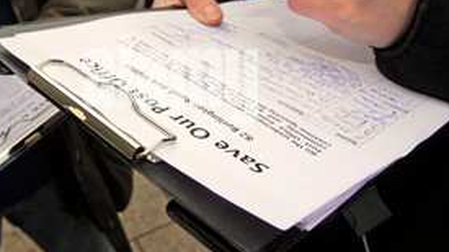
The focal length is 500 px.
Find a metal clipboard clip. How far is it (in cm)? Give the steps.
Position in the image: (97, 115)
Opposite edges: (30, 69), (160, 159)
Apparent size = sqrt((160 - 30)^2 + (159 - 69)^2) = 158 px
Actual size ≈ 9.4 cm
Depth = focal length * actual size / apparent size = 500 * 9.4 / 158 = 29.7 cm
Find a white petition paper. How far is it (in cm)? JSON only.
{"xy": [247, 102], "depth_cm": 32.8}
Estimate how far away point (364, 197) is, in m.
0.290
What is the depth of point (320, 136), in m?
0.305
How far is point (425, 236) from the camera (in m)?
0.398
